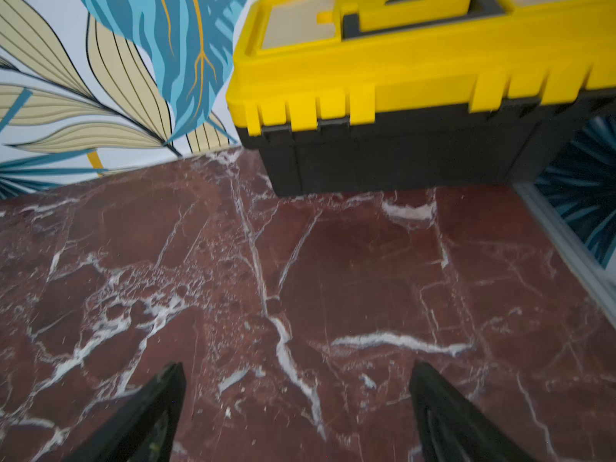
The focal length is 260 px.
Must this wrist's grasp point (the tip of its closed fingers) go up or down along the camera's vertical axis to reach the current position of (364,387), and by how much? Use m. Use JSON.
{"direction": "down", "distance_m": 0.087}

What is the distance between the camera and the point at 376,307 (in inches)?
11.18

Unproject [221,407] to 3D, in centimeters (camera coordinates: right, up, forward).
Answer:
(-8.6, -16.1, 25.3)

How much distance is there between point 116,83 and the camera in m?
0.375

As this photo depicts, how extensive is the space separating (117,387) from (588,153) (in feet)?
1.894

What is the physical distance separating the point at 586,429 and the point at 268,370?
264 millimetres

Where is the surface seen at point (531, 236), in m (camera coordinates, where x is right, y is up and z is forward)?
(0.248, -0.006, 0.302)

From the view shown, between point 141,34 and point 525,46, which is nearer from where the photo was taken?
point 525,46

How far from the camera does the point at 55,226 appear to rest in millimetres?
410

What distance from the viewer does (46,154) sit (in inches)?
17.24

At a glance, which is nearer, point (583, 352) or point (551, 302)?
point (583, 352)

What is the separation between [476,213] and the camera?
1.067 ft

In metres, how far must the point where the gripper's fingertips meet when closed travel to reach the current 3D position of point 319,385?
0.181

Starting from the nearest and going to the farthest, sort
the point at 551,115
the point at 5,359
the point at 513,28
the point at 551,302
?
the point at 513,28, the point at 551,115, the point at 551,302, the point at 5,359

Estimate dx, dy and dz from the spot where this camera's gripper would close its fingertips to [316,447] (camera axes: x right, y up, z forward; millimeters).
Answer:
(11, -127, 134)

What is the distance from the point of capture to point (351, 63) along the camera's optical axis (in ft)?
0.714

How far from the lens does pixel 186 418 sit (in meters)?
0.251

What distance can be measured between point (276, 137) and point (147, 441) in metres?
0.239

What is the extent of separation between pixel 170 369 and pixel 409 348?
0.235 metres

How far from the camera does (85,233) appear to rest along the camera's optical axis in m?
0.393

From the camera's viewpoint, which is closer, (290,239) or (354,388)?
(354,388)

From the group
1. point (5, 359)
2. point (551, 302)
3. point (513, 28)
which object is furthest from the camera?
point (5, 359)

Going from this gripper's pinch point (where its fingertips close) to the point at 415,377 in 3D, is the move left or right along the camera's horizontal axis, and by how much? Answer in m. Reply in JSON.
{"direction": "right", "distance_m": 0.043}

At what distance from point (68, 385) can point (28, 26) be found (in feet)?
1.361

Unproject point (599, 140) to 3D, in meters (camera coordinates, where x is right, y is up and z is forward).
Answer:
(0.314, 0.091, 0.295)

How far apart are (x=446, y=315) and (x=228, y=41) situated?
428 mm

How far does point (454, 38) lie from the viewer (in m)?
0.206
